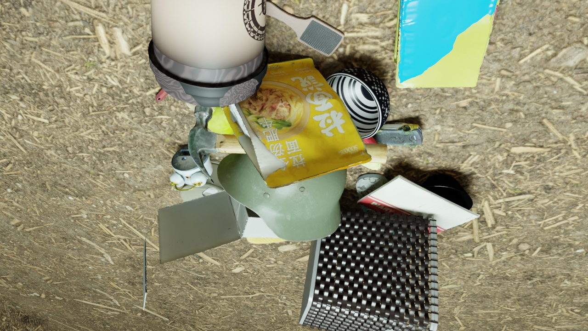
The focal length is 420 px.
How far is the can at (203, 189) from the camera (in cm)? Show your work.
Edges: (181, 198), (219, 161)
True size ≈ 12.6 cm
Apparent size = √((219 - 181)² + (198 - 161)²) = 53 px
Depth = focal length · true size / apparent size = 420 · 12.6 / 53 = 99.8 cm
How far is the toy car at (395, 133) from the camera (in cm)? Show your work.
Edges: (373, 136), (423, 140)
True size ≈ 9.4 cm
Apparent size = √((423 - 373)² + (140 - 136)²) = 50 px
Depth = focal length · true size / apparent size = 420 · 9.4 / 50 = 79.0 cm
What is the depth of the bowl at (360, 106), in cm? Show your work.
Edges: (338, 70), (376, 132)
True size ≈ 12.1 cm
Apparent size = √((376 - 338)² + (132 - 70)²) = 73 px
Depth = focal length · true size / apparent size = 420 · 12.1 / 73 = 69.6 cm
